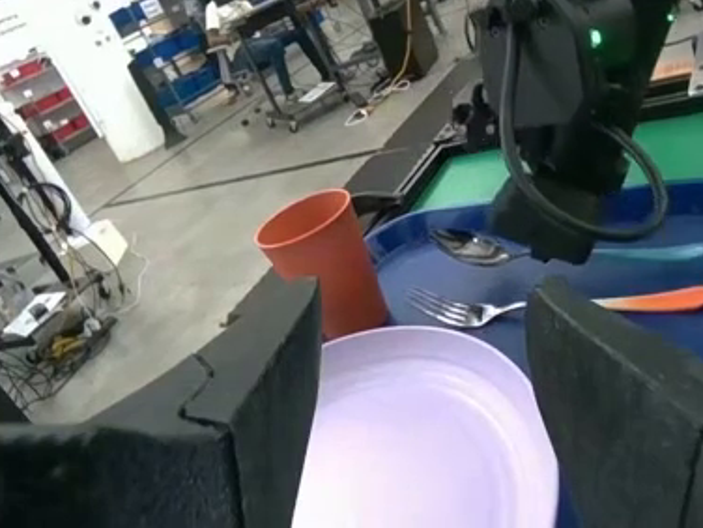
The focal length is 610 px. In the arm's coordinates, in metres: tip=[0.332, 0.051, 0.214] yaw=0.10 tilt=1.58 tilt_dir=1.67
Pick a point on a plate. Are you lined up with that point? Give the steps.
Plate: pixel (419, 435)
Going straight down, the gripper lands: below the picture
Offset right in the picture ≈ -0.054 m
Offset up in the picture ≈ 0.211 m
Picture right, in the arm's axes = (cos(yaw), sin(yaw)) = (cos(0.10), sin(0.10)) = (0.995, 0.100)
Picture up, in the arm's axes = (-sin(yaw), cos(yaw)) = (-0.100, 0.995)
Move = offset right · picture right + offset up · picture up = -0.054 · (0.995, 0.100) + 0.211 · (-0.100, 0.995) = (-0.075, 0.205) m
Target = tip + move = (0.332, 0.051) + (-0.075, 0.205) = (0.257, 0.256) m
Length of the move = √((-0.075)² + 0.205²) = 0.218 m
Lined up (within 0.02 m)? 0.218 ≥ 0.02, so no
